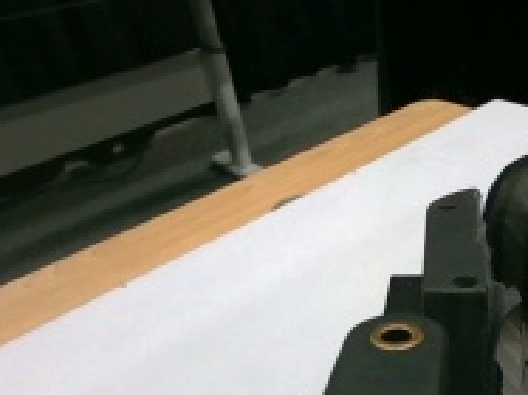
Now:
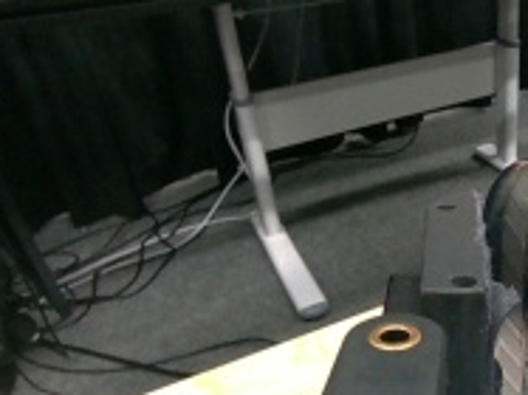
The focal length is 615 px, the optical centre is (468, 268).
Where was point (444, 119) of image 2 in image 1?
[181, 132]
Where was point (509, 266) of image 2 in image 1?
moved
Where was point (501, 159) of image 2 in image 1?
[236, 166]
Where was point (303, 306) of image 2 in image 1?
hidden
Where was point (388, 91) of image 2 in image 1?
[86, 112]
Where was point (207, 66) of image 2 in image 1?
out of view
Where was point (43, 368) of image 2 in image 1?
out of view
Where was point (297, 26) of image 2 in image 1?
out of view
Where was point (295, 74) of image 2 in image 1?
out of view
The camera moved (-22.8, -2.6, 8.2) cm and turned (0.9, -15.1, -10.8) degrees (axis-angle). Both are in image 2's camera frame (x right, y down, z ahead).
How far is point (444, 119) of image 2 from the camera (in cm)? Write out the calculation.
In image 1: (181, 132)
Lens distortion: small
Without the rotation = (181, 132) rotated by (-0.9, 15.1, 10.8) degrees = (387, 119)
Parallax in x = 387 - 444 = -57 px
Pixels from centre = 387 - 468 = -81 px
Depth = (focal length * move right - pixels from centre * move ahead) / parallax = (615 * (-22.8) - (-81) * 8.2) / (-57) = (-14022 - (-664.2)) / (-57) = -13357.8 / (-57) = 234.3 cm
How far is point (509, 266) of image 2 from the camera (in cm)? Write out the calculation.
In image 1: it moved, so can't triangulate
Depth by eye: about 9.8 cm
